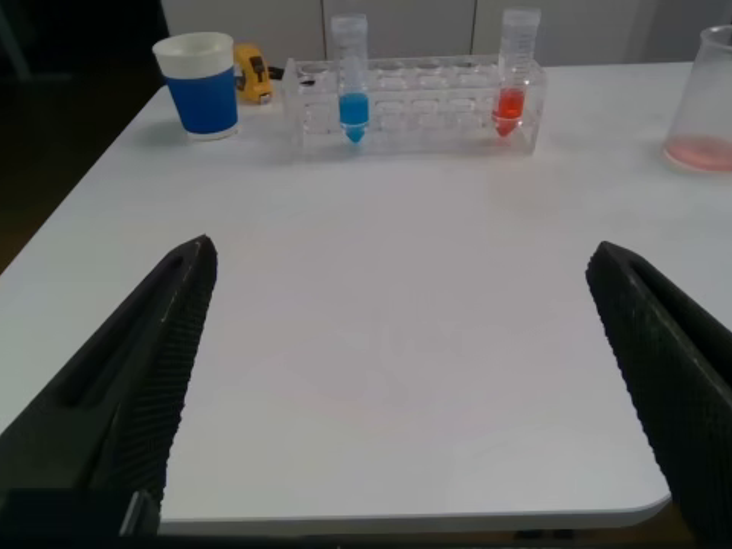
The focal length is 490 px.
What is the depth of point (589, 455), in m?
0.23
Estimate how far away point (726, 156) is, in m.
0.42
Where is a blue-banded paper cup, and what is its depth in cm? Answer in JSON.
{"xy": [192, 54], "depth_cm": 46.0}
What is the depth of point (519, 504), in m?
0.22
